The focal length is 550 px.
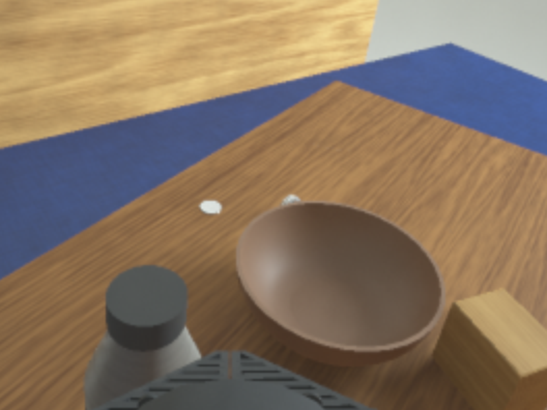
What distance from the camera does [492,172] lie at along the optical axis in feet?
2.001

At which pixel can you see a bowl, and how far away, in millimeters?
(338, 282), 437 millimeters

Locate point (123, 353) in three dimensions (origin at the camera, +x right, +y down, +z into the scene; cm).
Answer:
(-5.5, 5.3, 20.8)

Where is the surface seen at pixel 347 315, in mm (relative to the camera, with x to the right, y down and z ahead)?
(51, 77, 412)

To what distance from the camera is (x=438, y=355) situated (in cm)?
39.2

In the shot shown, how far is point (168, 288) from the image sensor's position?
21.2 cm

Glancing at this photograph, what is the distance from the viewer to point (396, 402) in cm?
36.6

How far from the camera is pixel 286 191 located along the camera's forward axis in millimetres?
532

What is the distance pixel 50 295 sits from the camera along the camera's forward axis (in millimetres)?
393

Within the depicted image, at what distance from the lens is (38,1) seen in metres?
0.642

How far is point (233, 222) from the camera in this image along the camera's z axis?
484mm

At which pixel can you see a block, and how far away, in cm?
[500, 359], 34.0 cm
